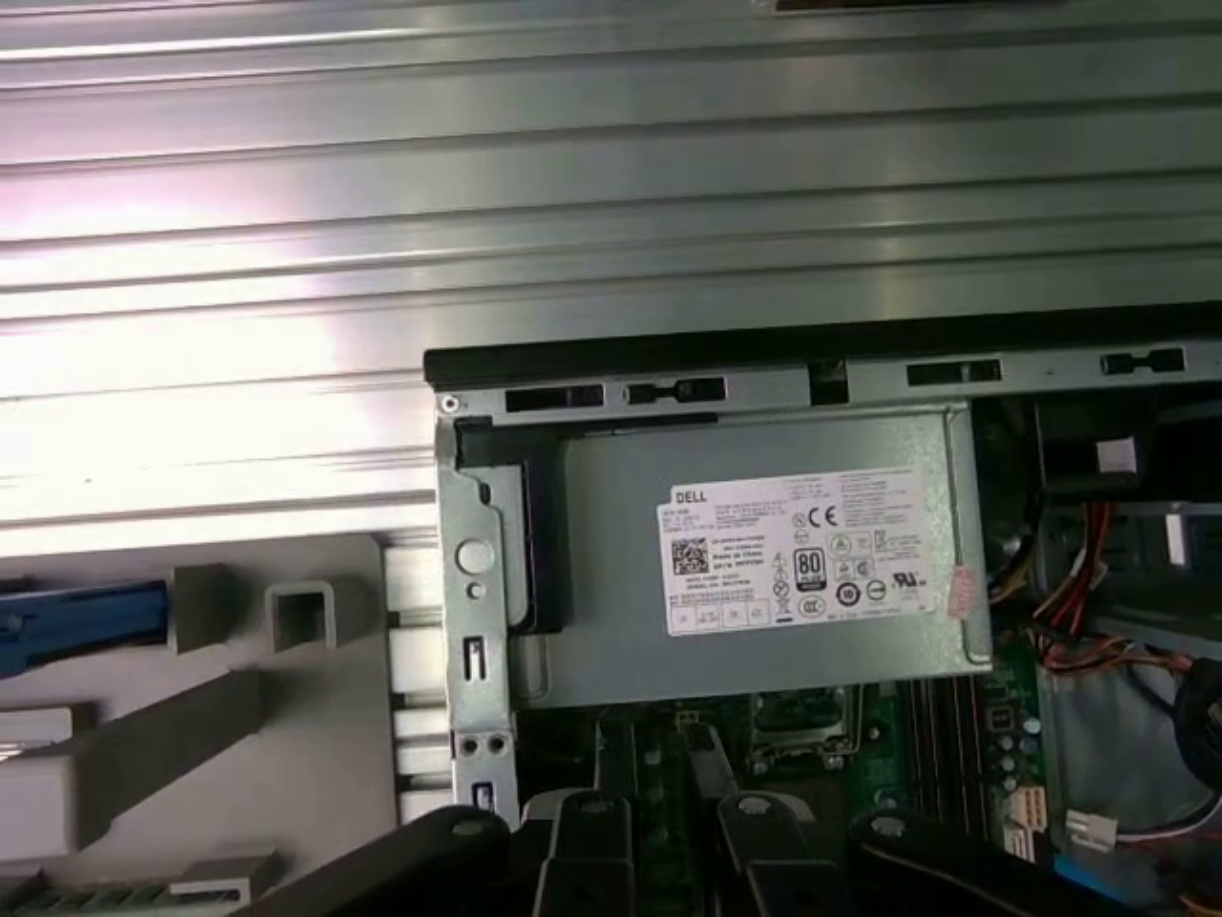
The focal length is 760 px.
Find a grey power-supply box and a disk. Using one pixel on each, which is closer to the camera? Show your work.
Grey power-supply box: pixel (766, 574), depth ≈ 21.6 cm
Disk: pixel (77, 621), depth ≈ 27.2 cm
Comparison: 21.6 < 27.2
Closer to the camera: grey power-supply box
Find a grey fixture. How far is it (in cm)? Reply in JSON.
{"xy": [210, 726], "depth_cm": 31.7}
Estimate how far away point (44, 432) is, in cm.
37.3
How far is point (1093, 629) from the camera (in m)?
0.329
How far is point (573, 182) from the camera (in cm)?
38.4
